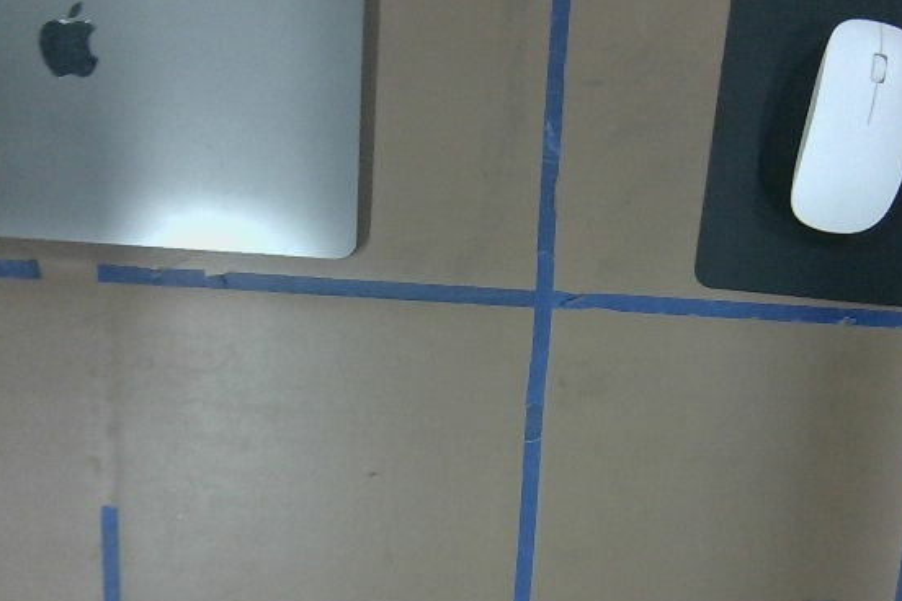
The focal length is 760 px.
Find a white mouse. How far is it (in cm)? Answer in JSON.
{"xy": [858, 124], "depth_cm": 39.9}
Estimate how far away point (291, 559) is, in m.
0.46
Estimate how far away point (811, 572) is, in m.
0.47
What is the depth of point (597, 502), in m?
0.46
